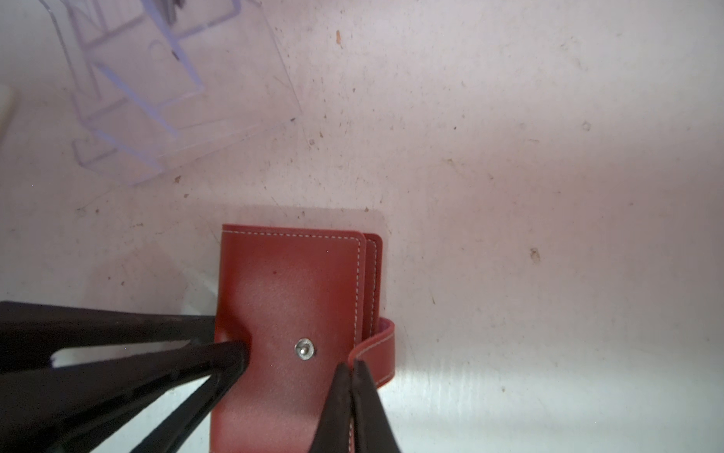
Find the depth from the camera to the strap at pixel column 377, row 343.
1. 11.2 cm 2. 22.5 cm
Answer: 1
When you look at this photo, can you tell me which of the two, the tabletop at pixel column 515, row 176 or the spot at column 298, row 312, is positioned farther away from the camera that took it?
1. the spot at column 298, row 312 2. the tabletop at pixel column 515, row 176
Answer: 2
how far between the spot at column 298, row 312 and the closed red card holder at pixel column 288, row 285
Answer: 1.3 cm
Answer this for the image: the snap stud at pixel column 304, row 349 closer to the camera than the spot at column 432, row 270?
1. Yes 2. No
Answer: 1
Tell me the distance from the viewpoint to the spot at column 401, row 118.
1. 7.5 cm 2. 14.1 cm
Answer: 2
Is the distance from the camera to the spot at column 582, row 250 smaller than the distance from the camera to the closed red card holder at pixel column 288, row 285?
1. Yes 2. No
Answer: 2
